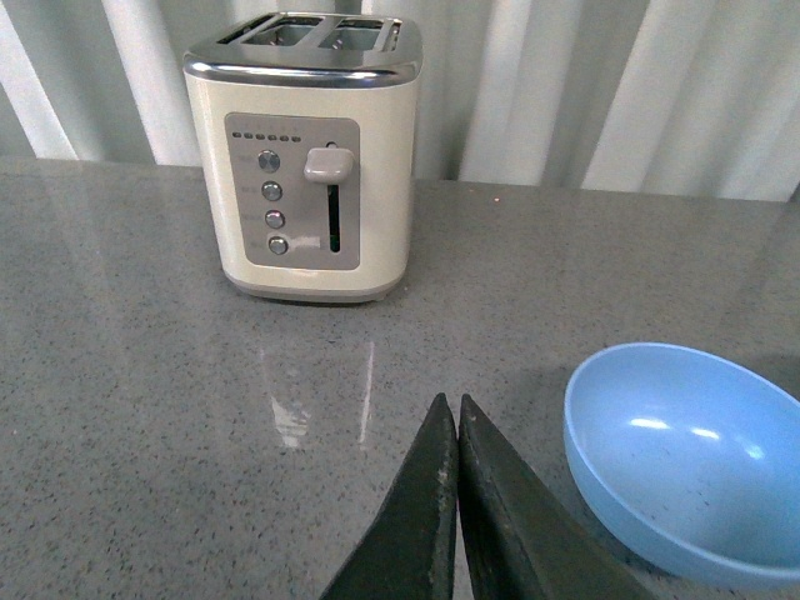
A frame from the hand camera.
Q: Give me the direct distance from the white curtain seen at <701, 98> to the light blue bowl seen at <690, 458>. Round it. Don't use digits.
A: forty-seven centimetres
